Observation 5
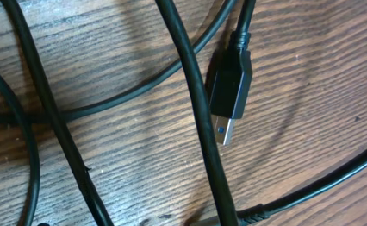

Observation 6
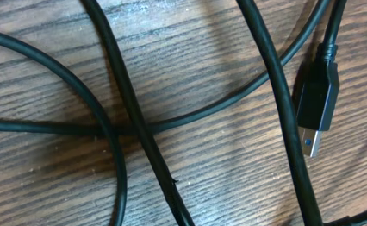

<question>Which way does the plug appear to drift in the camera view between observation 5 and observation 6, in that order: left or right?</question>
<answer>Right</answer>
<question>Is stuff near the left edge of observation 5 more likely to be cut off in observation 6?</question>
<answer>No</answer>
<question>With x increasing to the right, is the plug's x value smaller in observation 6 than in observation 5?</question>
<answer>No</answer>
